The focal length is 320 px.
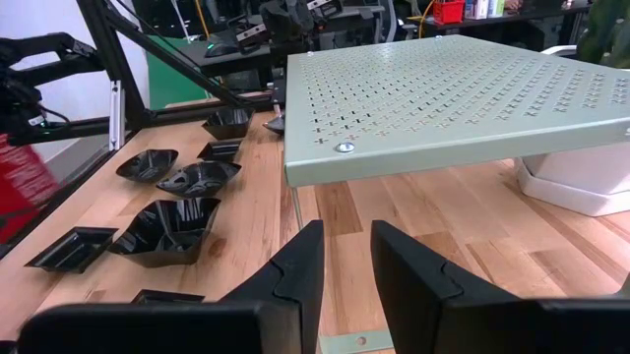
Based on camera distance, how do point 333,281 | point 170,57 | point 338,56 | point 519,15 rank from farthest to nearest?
point 519,15
point 170,57
point 338,56
point 333,281

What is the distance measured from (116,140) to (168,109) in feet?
0.513

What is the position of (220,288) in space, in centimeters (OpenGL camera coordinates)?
(-8.8, -9.8, -27.9)

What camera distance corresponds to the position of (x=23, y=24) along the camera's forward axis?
6.702 feet

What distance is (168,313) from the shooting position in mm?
34

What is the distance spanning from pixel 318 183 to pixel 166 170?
16.26 inches

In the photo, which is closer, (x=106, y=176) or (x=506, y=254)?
(x=506, y=254)

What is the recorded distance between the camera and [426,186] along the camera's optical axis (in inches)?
15.31

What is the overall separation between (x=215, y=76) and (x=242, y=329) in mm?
1203

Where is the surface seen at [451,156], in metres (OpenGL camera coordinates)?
(0.061, 0.009, -0.148)

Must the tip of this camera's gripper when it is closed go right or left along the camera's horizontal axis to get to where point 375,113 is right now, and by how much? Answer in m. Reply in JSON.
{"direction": "right", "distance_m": 0.022}

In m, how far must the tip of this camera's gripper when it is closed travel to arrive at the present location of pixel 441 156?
0.065

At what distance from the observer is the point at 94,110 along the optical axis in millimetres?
3046

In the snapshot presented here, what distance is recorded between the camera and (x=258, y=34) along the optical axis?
504mm

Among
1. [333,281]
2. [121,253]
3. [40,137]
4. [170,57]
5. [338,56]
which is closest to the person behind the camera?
[333,281]

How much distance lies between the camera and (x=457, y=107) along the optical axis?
0.610ft

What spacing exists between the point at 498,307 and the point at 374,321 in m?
0.215

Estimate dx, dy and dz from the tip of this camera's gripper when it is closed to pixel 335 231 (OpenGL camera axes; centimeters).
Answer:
(0.4, -3.8, -22.0)

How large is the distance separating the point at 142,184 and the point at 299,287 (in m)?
0.477

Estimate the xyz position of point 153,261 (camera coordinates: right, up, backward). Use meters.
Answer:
(-0.160, -0.080, -0.302)

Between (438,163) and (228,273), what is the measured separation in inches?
8.77

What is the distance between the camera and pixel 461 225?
12.67 inches

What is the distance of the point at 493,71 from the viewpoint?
251 millimetres

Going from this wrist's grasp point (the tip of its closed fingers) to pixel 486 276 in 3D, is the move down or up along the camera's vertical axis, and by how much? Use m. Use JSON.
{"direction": "down", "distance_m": 0.065}

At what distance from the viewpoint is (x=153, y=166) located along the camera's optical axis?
1.635 feet

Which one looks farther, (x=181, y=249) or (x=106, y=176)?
(x=106, y=176)

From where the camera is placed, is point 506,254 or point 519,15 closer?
point 506,254
